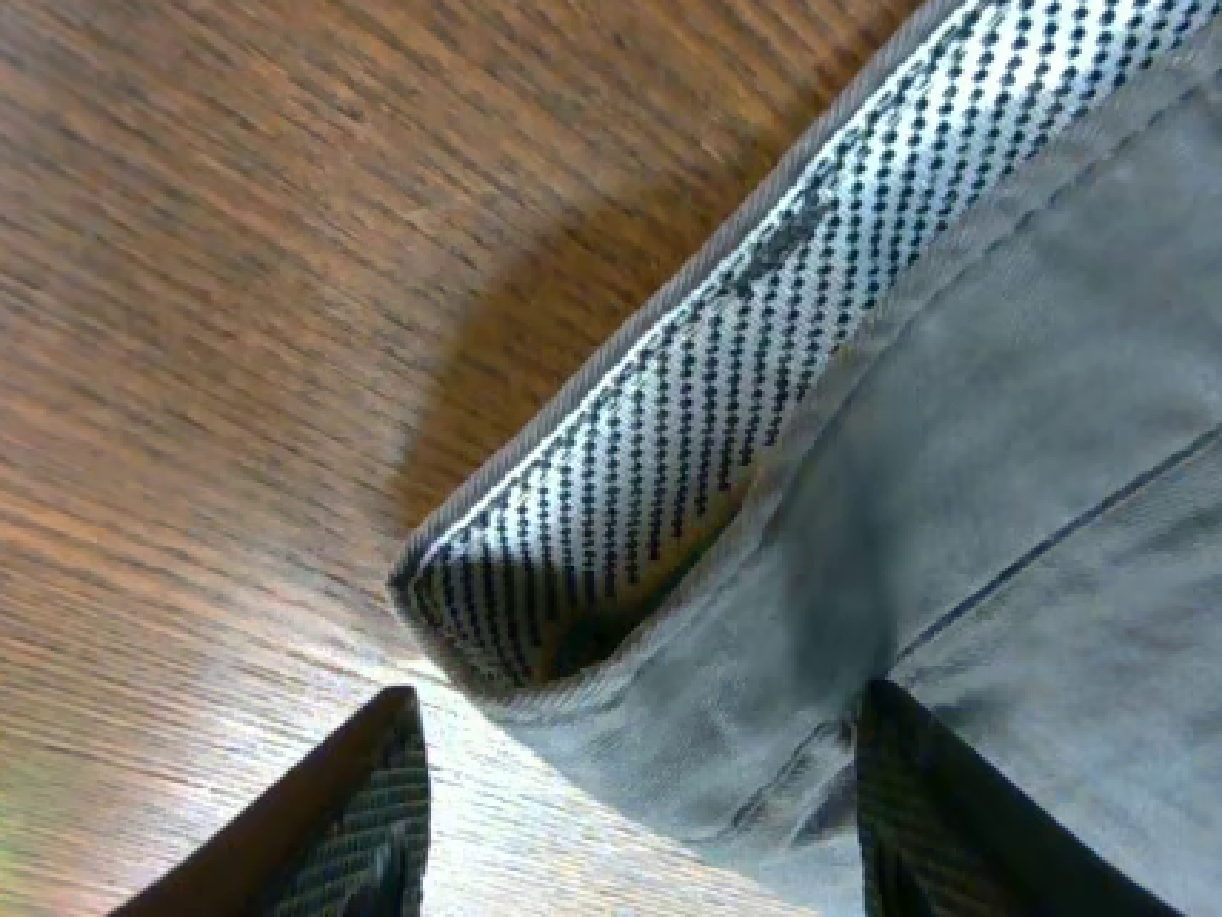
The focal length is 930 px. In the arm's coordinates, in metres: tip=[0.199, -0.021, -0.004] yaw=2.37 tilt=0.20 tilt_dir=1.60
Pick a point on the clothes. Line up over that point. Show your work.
Clothes: pixel (1160, 461)
Spot straight below the gripper: (639, 732)
Error right in the image ≈ 0.058 m
Error up in the image ≈ 0.020 m
Image right, in the arm's axes = (cos(yaw), sin(yaw)) = (cos(2.37), sin(2.37)) = (-0.717, 0.697)
Image up, in the arm's axes = (-sin(yaw), cos(yaw)) = (-0.697, -0.717)
Move = error right * image right + error up * image up = 0.058 * (-0.717, 0.697) + 0.020 * (-0.697, -0.717) = (-0.056, 0.026) m
Goal = tip + move = (0.199, -0.021) + (-0.056, 0.026) = (0.143, 0.005) m
Distance to move = sqrt((-0.056)^2 + 0.026^2) = 0.062 m
Lined up before moving (within 0.02 m)? 0.062 >= 0.02, so no
